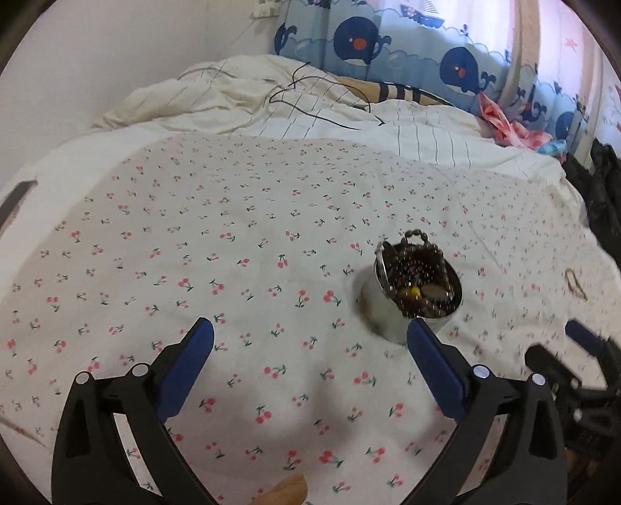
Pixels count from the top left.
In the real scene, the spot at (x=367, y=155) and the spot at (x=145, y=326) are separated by 47.8 centimeters, point to point.
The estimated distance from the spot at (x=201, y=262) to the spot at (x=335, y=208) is 19.1 centimeters.
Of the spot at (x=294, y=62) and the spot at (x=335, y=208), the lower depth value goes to the spot at (x=335, y=208).
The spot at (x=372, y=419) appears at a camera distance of 15.5 centimeters.
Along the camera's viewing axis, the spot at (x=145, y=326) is 17.0 centimeters out.
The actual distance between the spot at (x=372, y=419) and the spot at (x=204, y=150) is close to 50.5 centimeters.
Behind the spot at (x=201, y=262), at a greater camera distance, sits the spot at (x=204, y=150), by 17.9 centimeters.
